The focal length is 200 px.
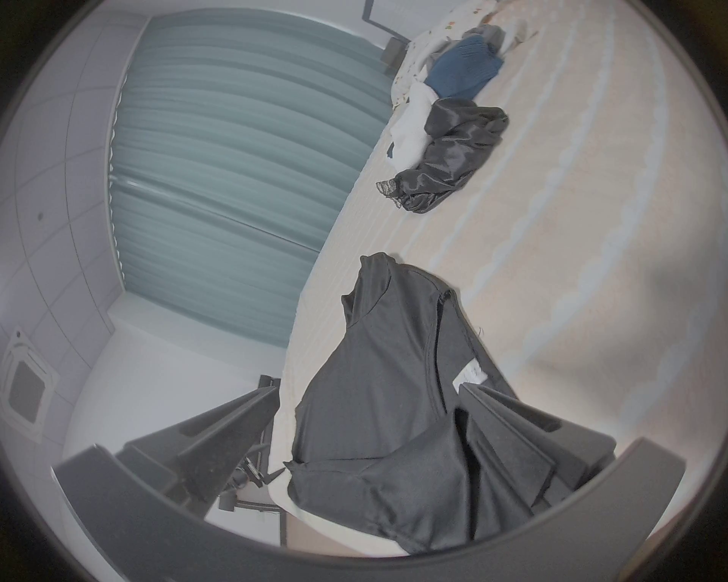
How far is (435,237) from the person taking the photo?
0.851 feet

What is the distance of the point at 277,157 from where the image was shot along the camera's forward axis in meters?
1.19

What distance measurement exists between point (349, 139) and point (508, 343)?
155.9cm

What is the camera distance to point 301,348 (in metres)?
0.84

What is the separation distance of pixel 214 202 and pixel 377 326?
1794mm

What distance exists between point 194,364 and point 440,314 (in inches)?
110.24

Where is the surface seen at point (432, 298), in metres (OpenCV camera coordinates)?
(0.079, 0.008, 0.218)

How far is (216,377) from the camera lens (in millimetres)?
1892

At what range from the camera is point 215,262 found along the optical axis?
5.381 feet

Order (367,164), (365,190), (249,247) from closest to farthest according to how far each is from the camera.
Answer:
(365,190)
(367,164)
(249,247)

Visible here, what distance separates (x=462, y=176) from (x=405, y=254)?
0.15 meters

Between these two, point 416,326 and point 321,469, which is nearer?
point 416,326

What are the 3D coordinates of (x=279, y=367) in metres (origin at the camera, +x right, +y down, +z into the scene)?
(-1.102, 1.012, 2.363)

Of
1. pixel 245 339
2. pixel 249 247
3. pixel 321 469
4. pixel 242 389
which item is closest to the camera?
pixel 321 469

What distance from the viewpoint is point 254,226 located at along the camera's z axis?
1.50m

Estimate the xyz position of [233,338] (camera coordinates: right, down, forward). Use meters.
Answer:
(-1.678, 0.618, 2.220)

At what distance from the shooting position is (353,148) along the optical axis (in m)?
1.23

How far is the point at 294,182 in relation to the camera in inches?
52.26

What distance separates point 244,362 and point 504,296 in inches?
107.06

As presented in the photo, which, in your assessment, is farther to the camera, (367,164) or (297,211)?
(297,211)

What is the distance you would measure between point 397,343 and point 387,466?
0.15 m

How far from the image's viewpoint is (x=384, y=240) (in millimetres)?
414

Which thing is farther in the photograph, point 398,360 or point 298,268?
point 298,268
